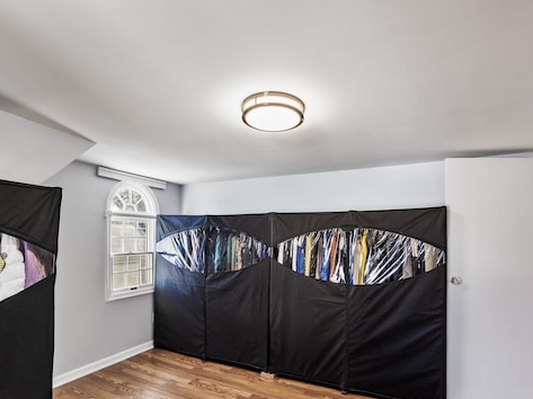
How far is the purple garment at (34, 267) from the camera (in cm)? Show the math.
Opposite edges: (26, 242), (27, 287)
Real size ≈ 19.5 cm
Size in pixels = √((27 − 26)² + (287 − 242)²) = 45 px
Focal length ≈ 280 px
Distance from the camera = focal length × real size ÷ size in pixels = 280 × 19.5 ÷ 45 = 121.3 cm
